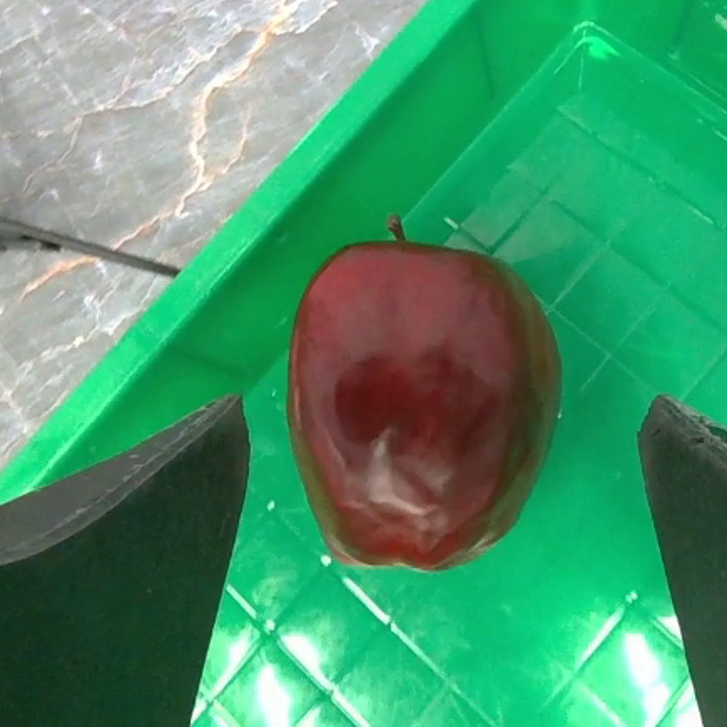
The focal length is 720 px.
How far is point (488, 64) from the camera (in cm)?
22.2
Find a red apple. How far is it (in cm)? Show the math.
Position in the image: (421, 360)
Edge pixels: (410, 566), (434, 246)
Size in pixels = sqrt((434 - 410)^2 + (566 - 246)^2) = 321 px
True size: about 7.4 cm
Depth = focal length * true size / size in pixels = 720 * 7.4 / 321 = 16.6 cm
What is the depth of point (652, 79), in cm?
24.7
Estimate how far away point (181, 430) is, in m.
0.12
